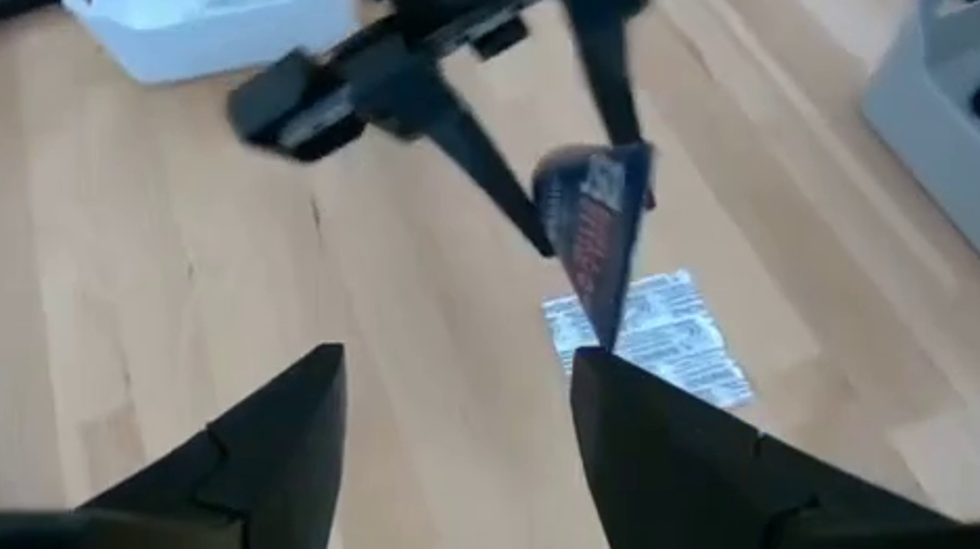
If a lamp at the camera lit two equally pale objects, which would get more light, the silvery blister packet located at (652,341) or the tube located at (594,239)?
Answer:
the tube
Should a person facing the camera turn right to look at the silvery blister packet located at (652,341)?
Answer:
no
A horizontal line sweeps down the photo from the top edge. Which of the tube located at (594,239) or the silvery blister packet located at (652,341) does it touch first?
Answer:
the tube
